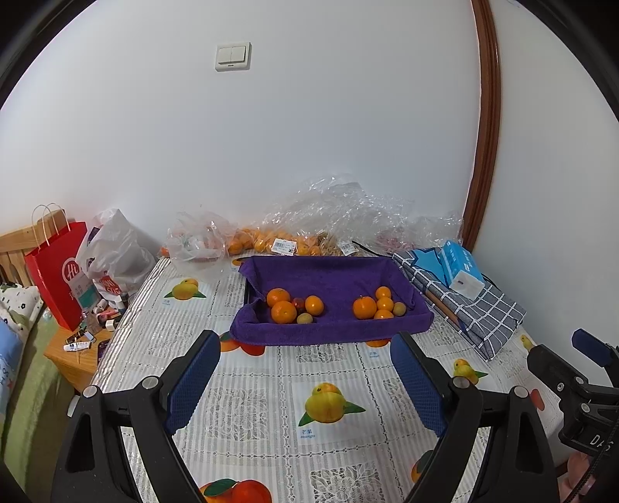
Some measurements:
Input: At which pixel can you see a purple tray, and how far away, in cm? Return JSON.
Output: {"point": [328, 333], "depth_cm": 35.9}
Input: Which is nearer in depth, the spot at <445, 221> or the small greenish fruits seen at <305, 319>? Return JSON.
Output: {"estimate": "small greenish fruits seen at <305, 319>"}
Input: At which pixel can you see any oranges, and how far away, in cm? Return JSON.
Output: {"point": [284, 312], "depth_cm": 37.7}
